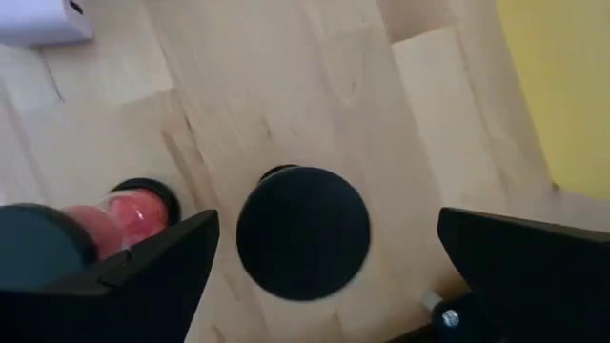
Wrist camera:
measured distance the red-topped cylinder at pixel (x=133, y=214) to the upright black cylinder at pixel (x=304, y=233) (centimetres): 10.3
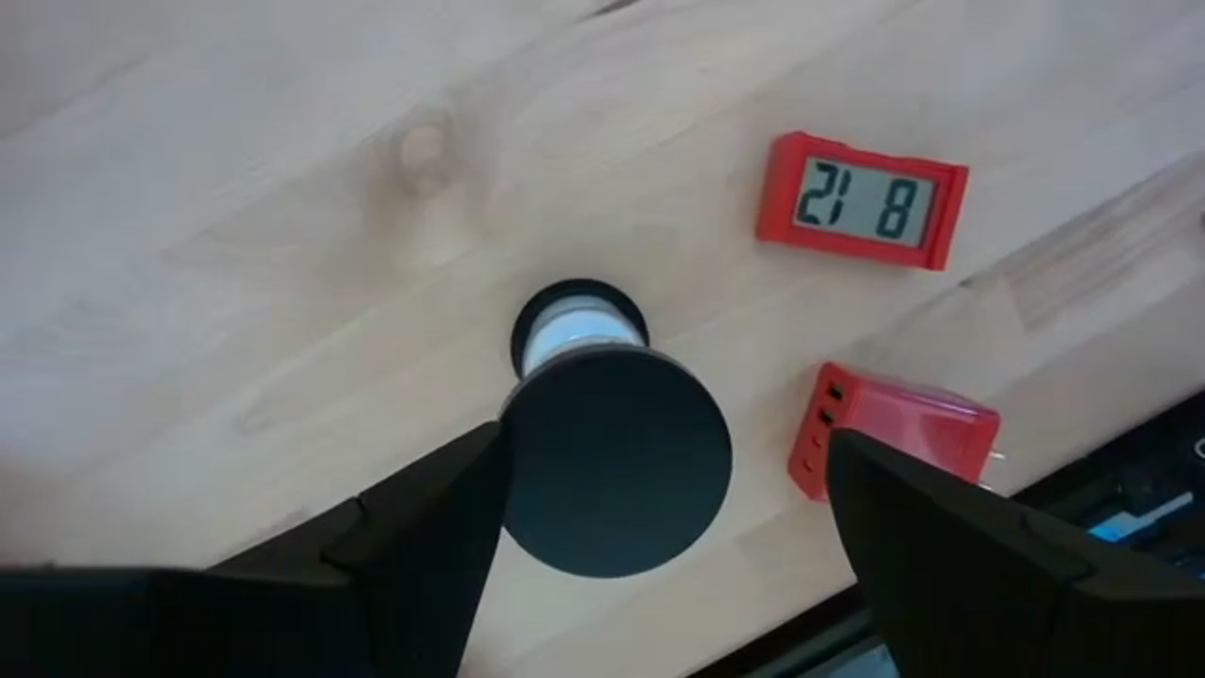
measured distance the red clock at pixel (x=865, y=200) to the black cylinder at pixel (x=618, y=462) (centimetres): 13.5
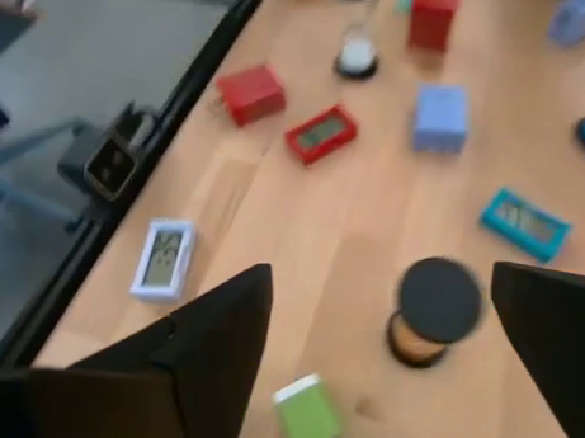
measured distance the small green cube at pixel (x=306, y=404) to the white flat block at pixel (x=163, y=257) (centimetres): 16.2
